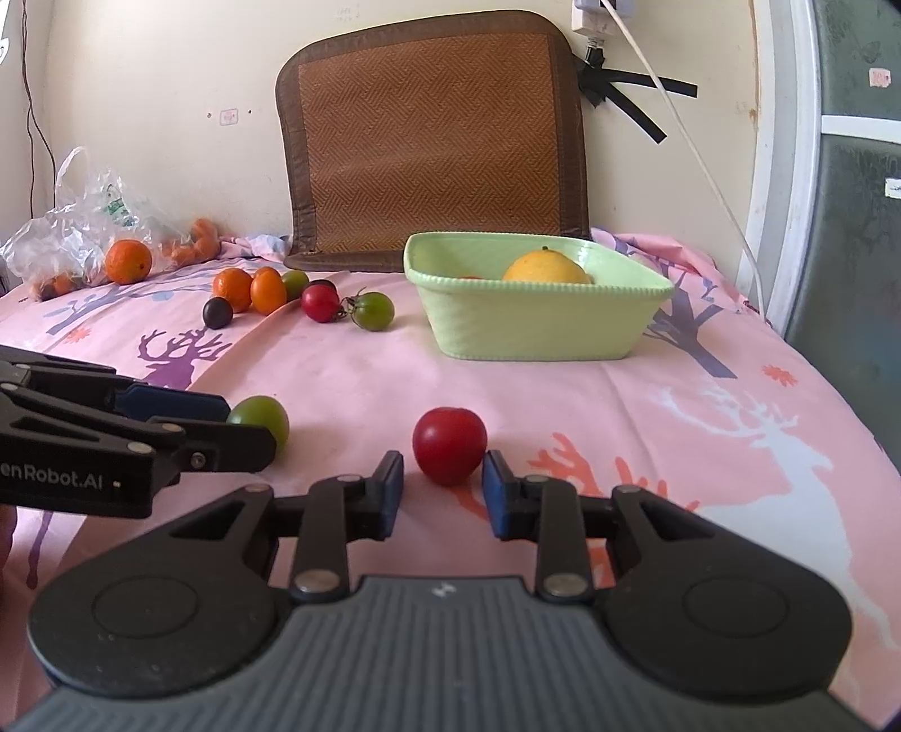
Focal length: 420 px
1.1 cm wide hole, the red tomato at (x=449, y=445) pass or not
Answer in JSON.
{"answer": false}
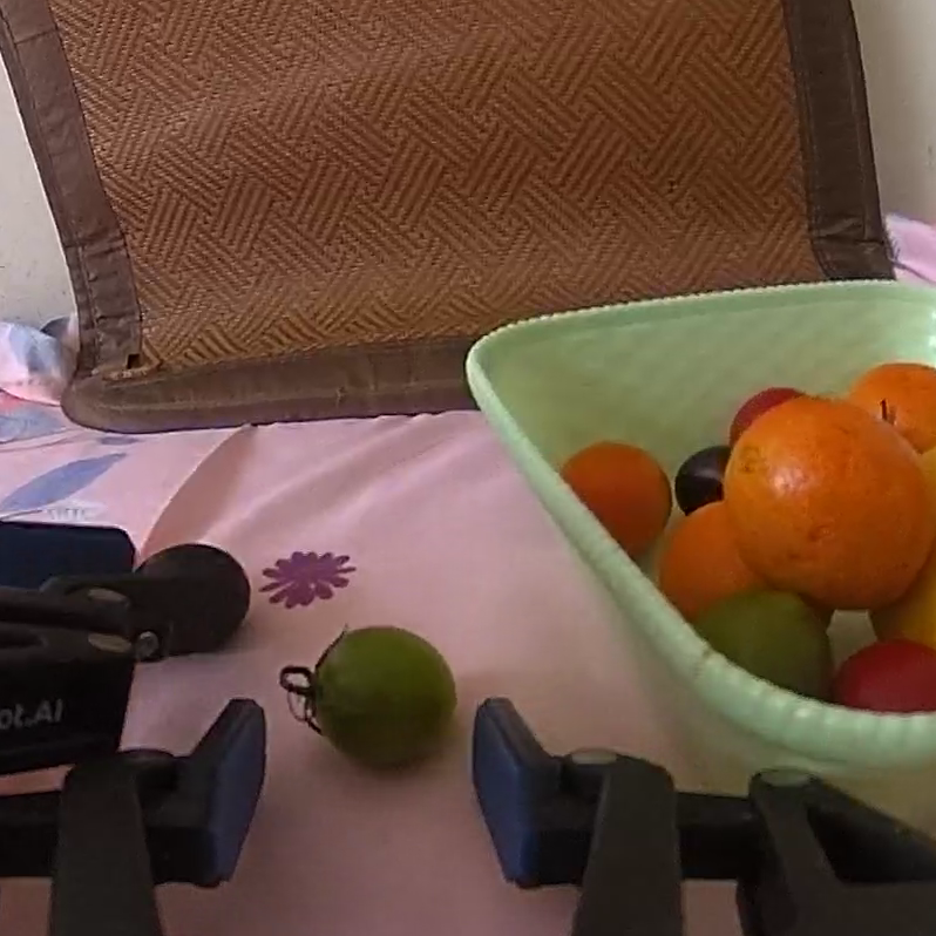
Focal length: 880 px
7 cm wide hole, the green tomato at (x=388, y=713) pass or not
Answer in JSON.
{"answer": true}
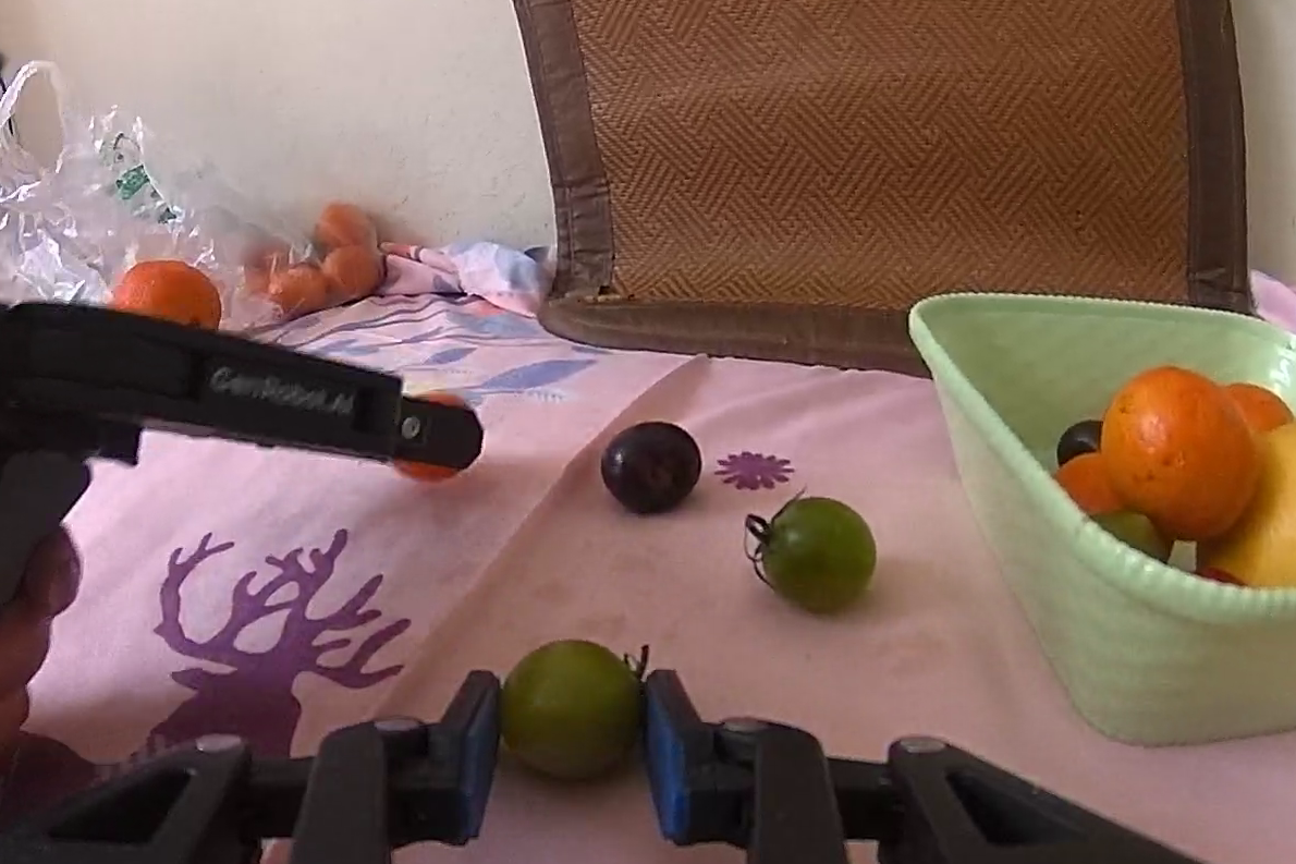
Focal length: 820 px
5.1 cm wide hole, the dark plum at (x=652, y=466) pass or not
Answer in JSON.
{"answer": true}
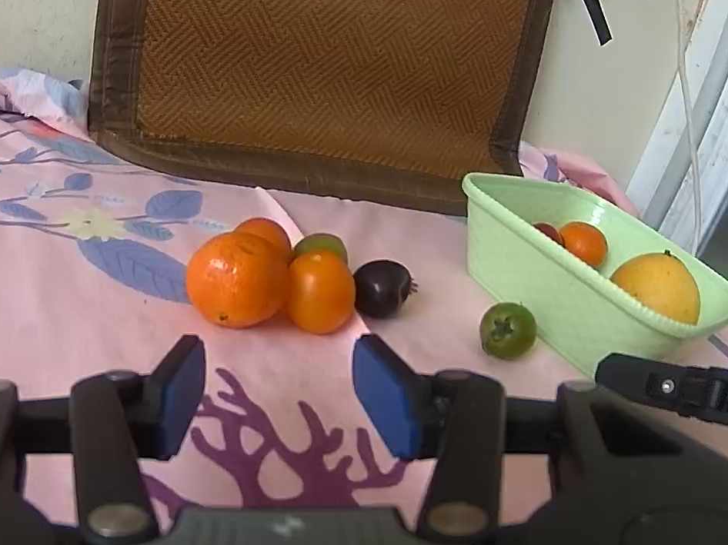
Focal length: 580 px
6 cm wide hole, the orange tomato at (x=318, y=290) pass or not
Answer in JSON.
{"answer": true}
